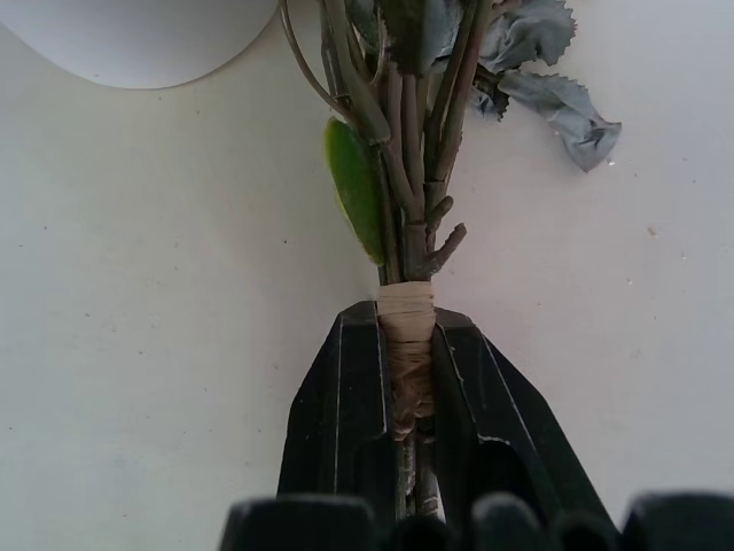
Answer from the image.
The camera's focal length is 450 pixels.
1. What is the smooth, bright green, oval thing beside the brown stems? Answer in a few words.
A green leaf
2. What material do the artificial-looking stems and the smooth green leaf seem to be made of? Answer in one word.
Plastic
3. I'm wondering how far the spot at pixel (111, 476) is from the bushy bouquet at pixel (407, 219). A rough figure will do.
Looks like 10 centimetres.
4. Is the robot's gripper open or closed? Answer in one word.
Closed
